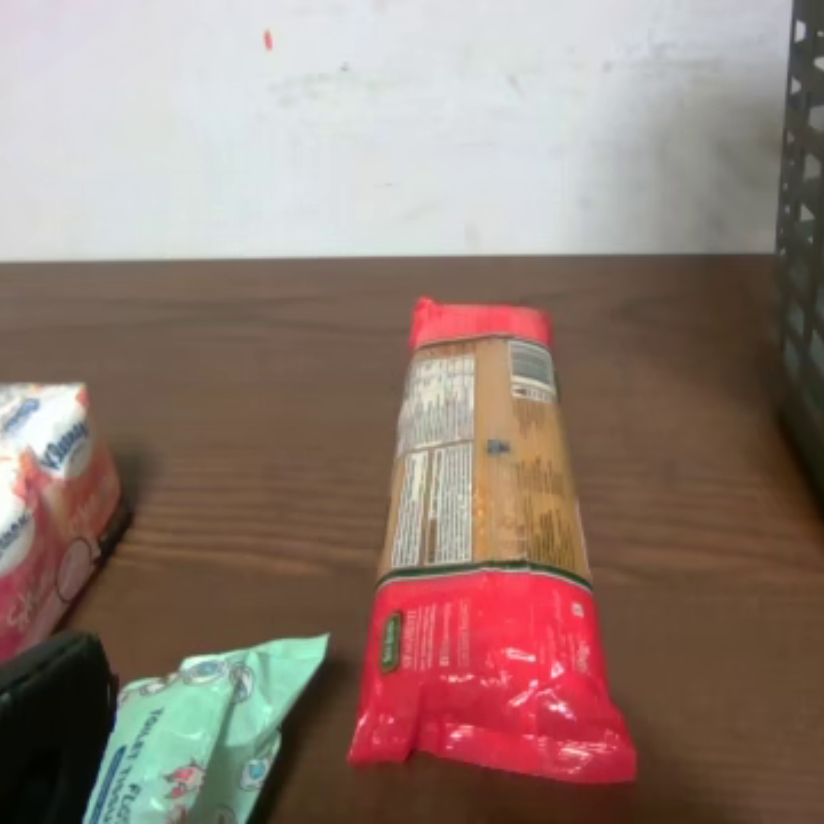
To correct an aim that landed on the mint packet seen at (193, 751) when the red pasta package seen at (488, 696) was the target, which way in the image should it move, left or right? right
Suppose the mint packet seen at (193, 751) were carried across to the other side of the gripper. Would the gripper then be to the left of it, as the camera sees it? yes
